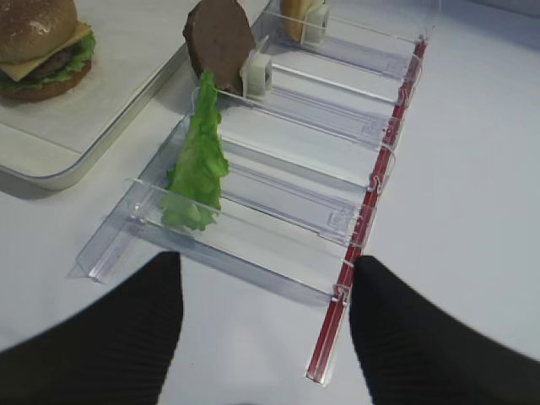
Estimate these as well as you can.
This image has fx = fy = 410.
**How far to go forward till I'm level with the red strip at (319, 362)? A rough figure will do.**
The remaining forward travel before the fingers are even with the red strip at (319, 362) is 103 millimetres.

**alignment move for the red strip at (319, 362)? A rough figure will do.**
To point right at the red strip at (319, 362), I need to shift 32 millimetres right and 135 millimetres down.

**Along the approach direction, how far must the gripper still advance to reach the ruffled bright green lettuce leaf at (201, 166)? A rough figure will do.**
Looking down the gripper's axis, the fingertips are behind the ruffled bright green lettuce leaf at (201, 166) by 155 millimetres.

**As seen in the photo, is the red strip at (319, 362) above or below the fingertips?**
The red strip at (319, 362) appears below the fingertips in the photo.

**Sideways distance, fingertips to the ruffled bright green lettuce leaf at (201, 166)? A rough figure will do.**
Laterally, the ruffled bright green lettuce leaf at (201, 166) lies away from the gripper tips by 46 millimetres left.

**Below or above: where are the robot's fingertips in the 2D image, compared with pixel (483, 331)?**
The robot's fingertips appear above pixel (483, 331) in the 2D image.

